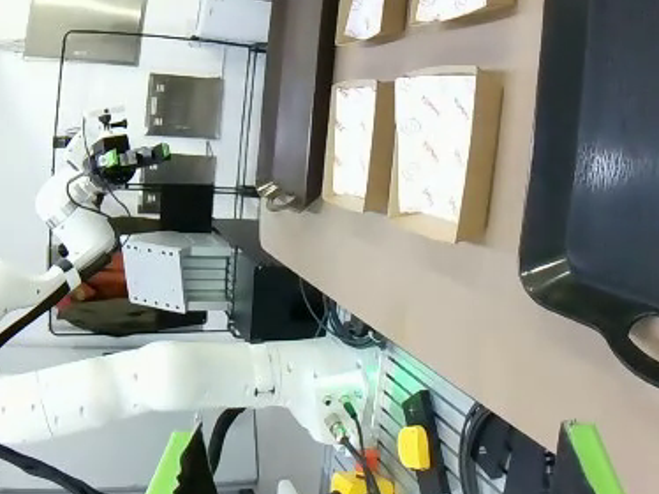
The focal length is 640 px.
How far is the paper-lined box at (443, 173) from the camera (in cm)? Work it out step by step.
Actual size ≈ 14.6 cm
Edges: (440, 238), (449, 68)
Apparent size = √((449 - 440)² + (238 - 68)²) = 170 px
Depth = focal length · actual size / apparent size = 640 · 14.6 / 170 = 55.0 cm
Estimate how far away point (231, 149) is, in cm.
423.1
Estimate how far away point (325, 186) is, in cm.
81.4
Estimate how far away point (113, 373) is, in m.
0.923
